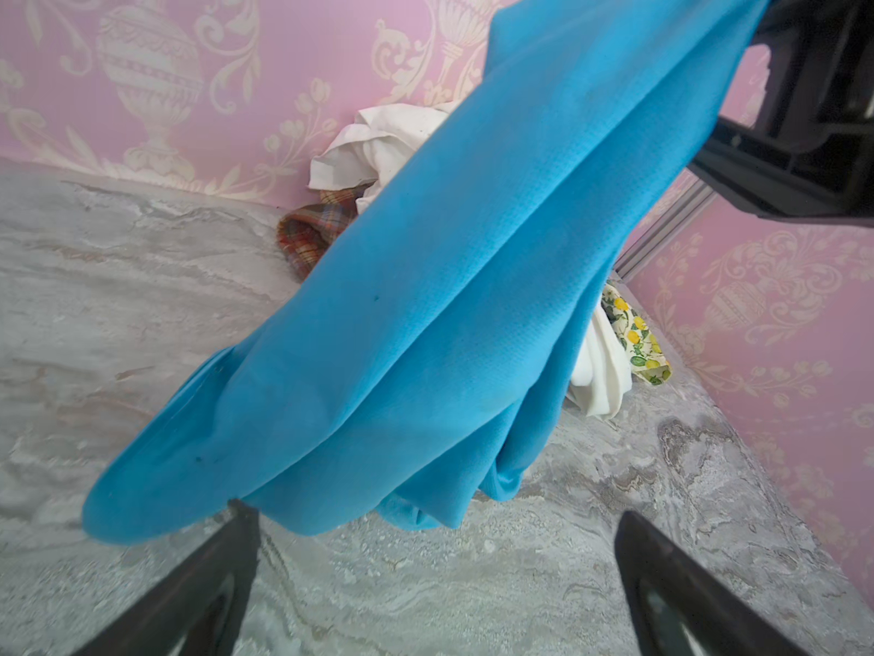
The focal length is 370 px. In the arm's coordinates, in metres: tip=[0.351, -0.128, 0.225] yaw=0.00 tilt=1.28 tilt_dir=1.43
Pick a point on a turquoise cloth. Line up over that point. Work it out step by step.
Turquoise cloth: pixel (388, 397)
Where the gripper would land: (287, 642)
Gap right in the image: about -0.006 m (measured parallel to the ground, though from here the point appears right of the landing spot)
Gap up in the image: about 0.056 m
Image right, in the arm's axes = (cos(yaw), sin(yaw)) = (cos(0.00), sin(0.00)) = (1.000, 0.000)
Image up, in the arm's axes = (-sin(yaw), cos(yaw)) = (0.000, 1.000)
Move = gap right * image right + gap up * image up = -0.006 * (1.000, 0.000) + 0.056 * (0.000, 1.000) = (-0.006, 0.056) m
New position = tip + move = (0.351, -0.128) + (-0.006, 0.056) = (0.345, -0.072) m
Distance to move = sqrt((-0.006)^2 + 0.056^2) = 0.056 m
Lined up before the move (within 0.02 m)? 0.056 >= 0.02, so no
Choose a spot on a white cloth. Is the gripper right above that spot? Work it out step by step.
White cloth: pixel (373, 146)
Where the gripper would land: (287, 642)
Gap right in the image: about -0.033 m (measured parallel to the ground, though from here the point appears right of the landing spot)
Gap up in the image: about 0.389 m
Image right, in the arm's axes = (cos(yaw), sin(yaw)) = (cos(0.00), sin(0.00)) = (1.000, 0.000)
Image up, in the arm's axes = (-sin(yaw), cos(yaw)) = (0.000, 1.000)
Move = gap right * image right + gap up * image up = -0.033 * (1.000, 0.000) + 0.389 * (0.000, 1.000) = (-0.033, 0.389) m
New position = tip + move = (0.351, -0.128) + (-0.033, 0.389) = (0.318, 0.261) m
Distance to move = sqrt((-0.033)^2 + 0.389^2) = 0.390 m
Lined up (within 0.02 m)? 0.390 >= 0.02, so no
